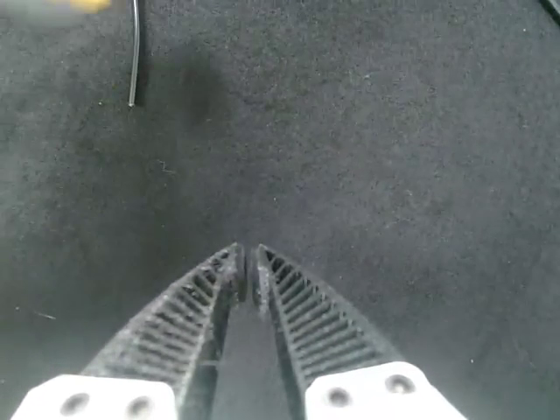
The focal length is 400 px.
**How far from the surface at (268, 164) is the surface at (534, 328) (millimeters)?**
~156mm.

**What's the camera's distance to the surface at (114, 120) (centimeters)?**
~19.4cm.

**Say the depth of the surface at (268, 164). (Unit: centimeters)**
~19.7cm.

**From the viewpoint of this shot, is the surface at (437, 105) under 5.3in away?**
No.

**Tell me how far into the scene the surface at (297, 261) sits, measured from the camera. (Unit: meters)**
~0.193m.

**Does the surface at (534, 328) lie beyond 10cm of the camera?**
Yes.

